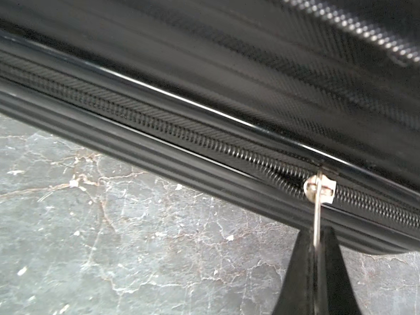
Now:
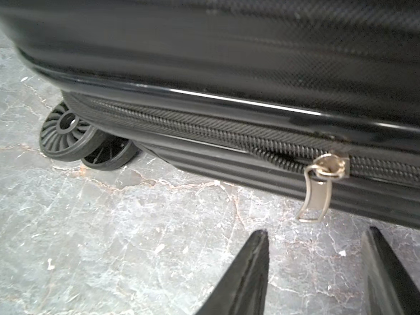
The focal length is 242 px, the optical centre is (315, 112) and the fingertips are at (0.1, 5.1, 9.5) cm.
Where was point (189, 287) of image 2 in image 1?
[29, 314]
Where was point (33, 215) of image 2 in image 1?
out of view
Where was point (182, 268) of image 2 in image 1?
[17, 294]
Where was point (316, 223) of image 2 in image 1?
[203, 214]
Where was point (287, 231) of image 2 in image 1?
[170, 226]
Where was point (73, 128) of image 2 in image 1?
out of view
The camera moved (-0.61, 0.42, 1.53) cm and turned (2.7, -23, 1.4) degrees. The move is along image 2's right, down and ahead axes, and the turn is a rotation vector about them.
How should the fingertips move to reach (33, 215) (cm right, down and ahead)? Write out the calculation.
Same point in image 1: out of view, so can't triangulate
Estimated depth ~ 19.1 cm
Right of the camera ~ -22.3 cm
Down from the camera ~ 7.7 cm
From the fingertips = (right, down, depth) - fingertips = (-22.3, 7.7, 19.1) - (0.1, 5.1, 9.5) = (-22.4, 2.6, 9.6) cm
If I closed now, would that point be between the fingertips? no
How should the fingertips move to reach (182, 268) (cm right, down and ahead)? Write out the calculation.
Same point in image 1: (17, 294)
Lens distortion: small
With the camera's turn undone = (17, 294) rotated by (-2.7, 23, -1.4) degrees = (185, 260)
Disparity in y = 260 - 268 = -8 px, too small to triangulate
Estimated depth ~ 16.9 cm
Right of the camera ~ -9.3 cm
Down from the camera ~ 10.2 cm
From the fingertips = (right, down, depth) - fingertips = (-9.3, 10.2, 16.9) - (0.1, 5.1, 9.5) = (-9.4, 5.1, 7.4) cm
If I closed now, would that point be between the fingertips? no
